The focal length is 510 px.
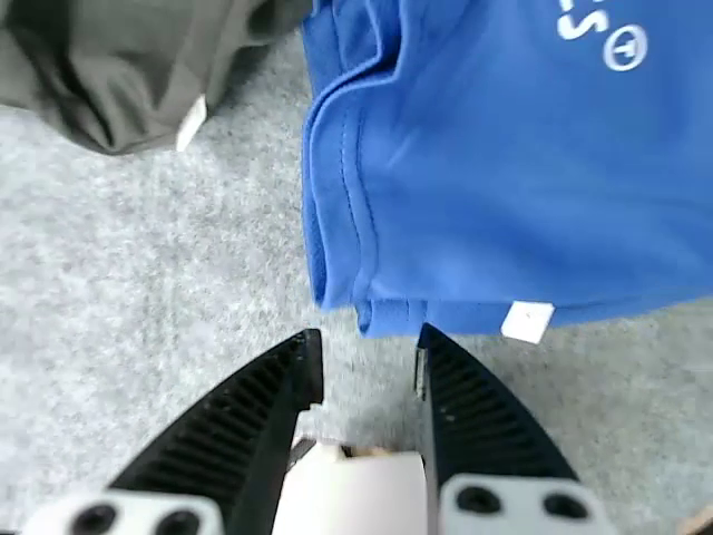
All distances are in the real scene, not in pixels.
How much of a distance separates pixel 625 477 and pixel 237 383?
22.6 cm

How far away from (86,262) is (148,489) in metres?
0.157

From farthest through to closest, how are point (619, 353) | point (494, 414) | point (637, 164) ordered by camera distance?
point (619, 353)
point (637, 164)
point (494, 414)

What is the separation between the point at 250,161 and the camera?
194mm

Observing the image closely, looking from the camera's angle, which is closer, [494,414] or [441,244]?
[494,414]

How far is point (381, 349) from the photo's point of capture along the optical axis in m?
0.223

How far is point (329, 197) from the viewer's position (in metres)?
0.170

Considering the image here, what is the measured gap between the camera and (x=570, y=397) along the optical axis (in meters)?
0.229

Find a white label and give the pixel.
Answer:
[527,321]

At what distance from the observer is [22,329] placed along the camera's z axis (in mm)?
223

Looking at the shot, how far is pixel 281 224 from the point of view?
0.204 metres

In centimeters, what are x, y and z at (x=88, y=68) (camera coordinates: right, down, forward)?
(-9.0, -6.8, 18.1)

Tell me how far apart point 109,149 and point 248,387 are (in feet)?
0.419

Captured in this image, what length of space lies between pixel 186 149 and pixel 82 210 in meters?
0.050

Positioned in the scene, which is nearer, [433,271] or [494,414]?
[494,414]

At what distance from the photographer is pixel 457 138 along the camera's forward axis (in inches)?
6.79

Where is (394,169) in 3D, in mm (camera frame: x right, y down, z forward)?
(18, -31, 174)

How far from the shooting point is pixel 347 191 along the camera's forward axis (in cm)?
17.1
